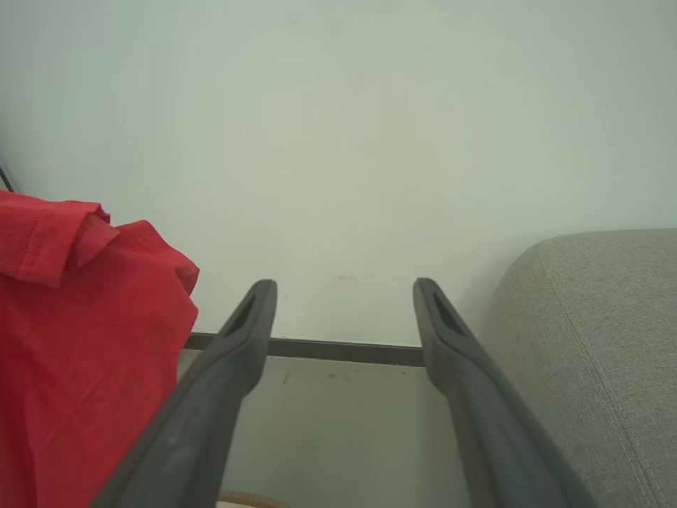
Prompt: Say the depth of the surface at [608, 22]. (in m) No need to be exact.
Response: 0.36 metres

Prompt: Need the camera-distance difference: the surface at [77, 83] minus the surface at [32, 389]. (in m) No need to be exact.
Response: 0.37 metres

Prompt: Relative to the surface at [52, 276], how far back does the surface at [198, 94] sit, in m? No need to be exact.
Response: 0.34 metres

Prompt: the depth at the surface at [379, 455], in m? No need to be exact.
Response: 0.53 metres

